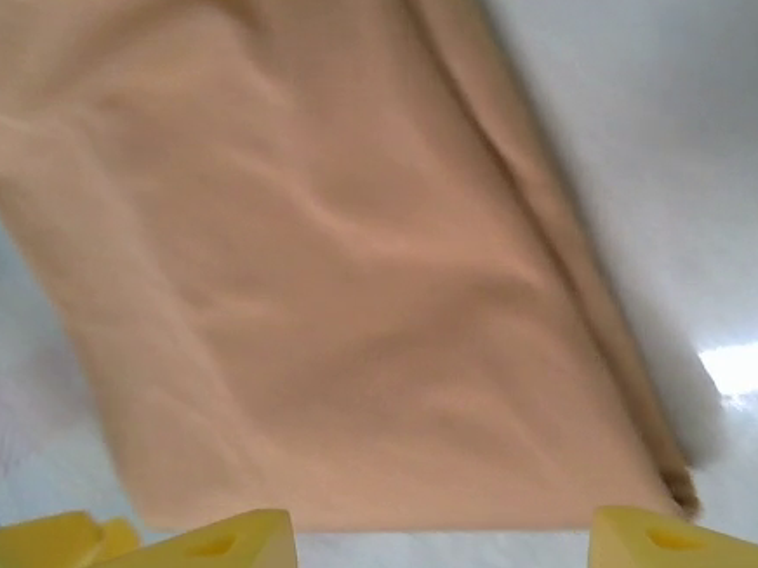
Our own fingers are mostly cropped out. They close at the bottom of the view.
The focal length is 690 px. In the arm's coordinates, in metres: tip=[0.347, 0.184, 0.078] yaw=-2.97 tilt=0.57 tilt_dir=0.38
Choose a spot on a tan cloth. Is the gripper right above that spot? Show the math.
Tan cloth: at (221, 84)
Spot straight below the gripper: (608, 308)
Offset right in the picture ≈ -0.100 m
Offset up in the picture ≈ 0.033 m
Picture right, in the arm's axes = (cos(yaw), sin(yaw)) = (cos(-2.97), sin(-2.97)) = (-0.985, -0.171)
Picture up, in the arm's axes = (-sin(yaw), cos(yaw)) = (0.171, -0.985)
Move = offset right × picture right + offset up × picture up = -0.100 × (-0.985, -0.171) + 0.033 × (0.171, -0.985) = (0.104, -0.015) m
New position = tip + move = (0.347, 0.184) + (0.104, -0.015) = (0.451, 0.169) m
Distance to move = √(0.104² + (-0.015)²) = 0.105 m
Lined up (within 0.02 m)? 0.105 ≥ 0.02, so no
